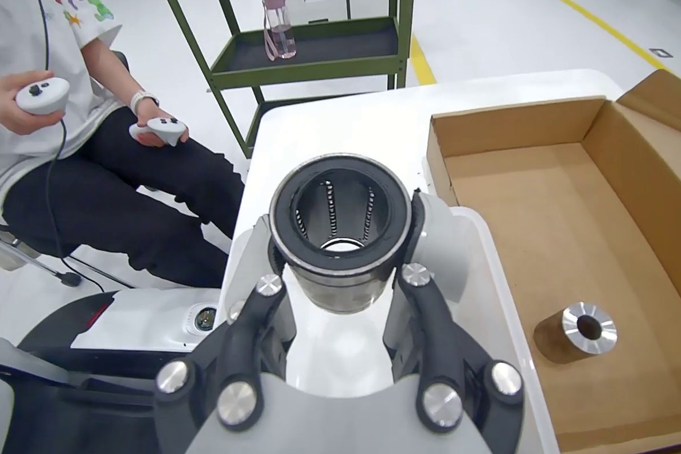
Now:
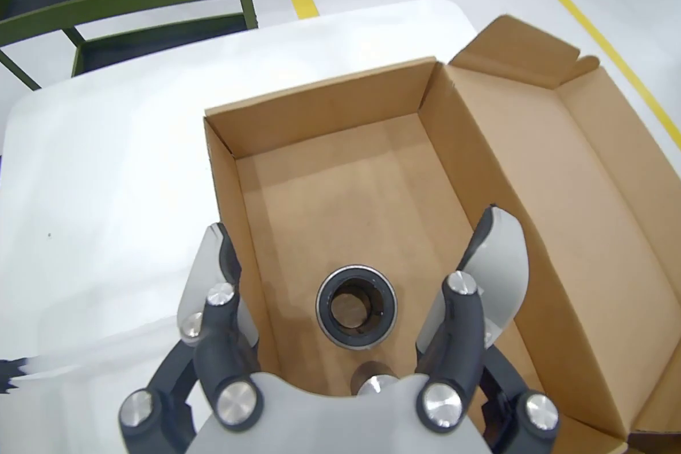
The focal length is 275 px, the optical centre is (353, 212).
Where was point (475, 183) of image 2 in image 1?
[645, 190]
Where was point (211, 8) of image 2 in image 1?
[356, 88]
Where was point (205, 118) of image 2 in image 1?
[432, 119]
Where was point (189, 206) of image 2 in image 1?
hidden
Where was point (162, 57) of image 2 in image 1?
[375, 96]
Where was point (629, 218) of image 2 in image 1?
out of view
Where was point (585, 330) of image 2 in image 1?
out of view
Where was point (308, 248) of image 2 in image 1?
[492, 225]
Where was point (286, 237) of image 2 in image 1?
hidden
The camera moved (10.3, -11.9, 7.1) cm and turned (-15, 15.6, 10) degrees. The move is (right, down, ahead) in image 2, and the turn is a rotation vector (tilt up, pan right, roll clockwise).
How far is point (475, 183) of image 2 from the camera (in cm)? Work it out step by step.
In image 1: (645, 190)
Lens distortion: too large to triangulate
Depth ≈ 23.9 cm
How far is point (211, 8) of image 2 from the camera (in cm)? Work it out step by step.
In image 1: (356, 88)
Lens distortion: too large to triangulate
Depth ≈ 116.5 cm
